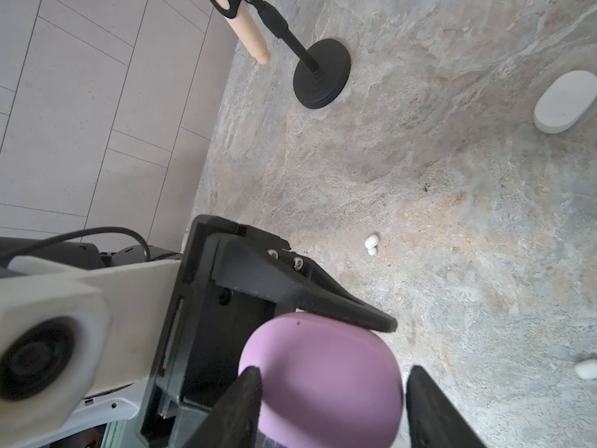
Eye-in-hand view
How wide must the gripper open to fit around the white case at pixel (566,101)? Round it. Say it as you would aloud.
Four centimetres.
